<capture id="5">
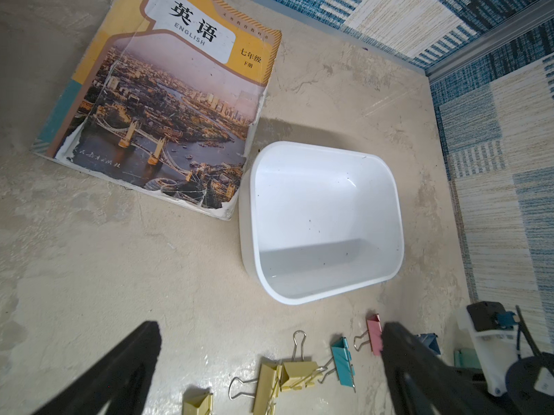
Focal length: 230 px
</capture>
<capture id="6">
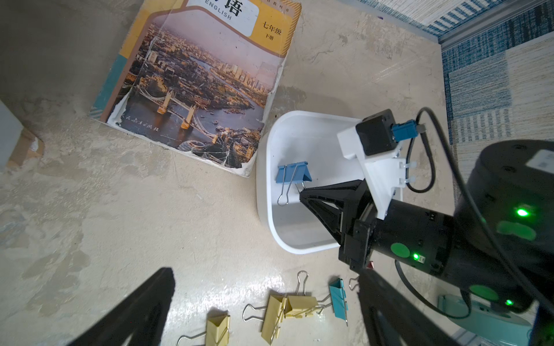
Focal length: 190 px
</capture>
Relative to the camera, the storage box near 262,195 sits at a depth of 23.9 cm.
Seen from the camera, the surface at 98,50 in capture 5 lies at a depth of 21.3 cm.
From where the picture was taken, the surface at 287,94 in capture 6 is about 30.6 cm away.
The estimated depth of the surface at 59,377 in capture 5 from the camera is 18.6 cm.
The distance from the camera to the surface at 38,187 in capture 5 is 19.1 cm.
